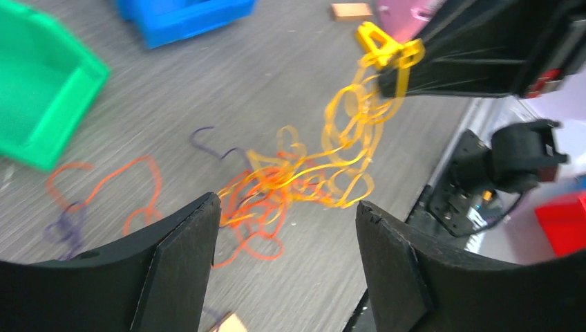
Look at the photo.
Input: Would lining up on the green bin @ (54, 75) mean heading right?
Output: no
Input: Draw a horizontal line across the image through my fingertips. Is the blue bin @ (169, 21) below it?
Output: no
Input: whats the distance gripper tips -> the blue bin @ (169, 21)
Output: approx. 28.8 cm
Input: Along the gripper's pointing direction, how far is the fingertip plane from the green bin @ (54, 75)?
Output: approx. 19.9 cm
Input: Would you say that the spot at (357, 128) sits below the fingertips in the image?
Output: no
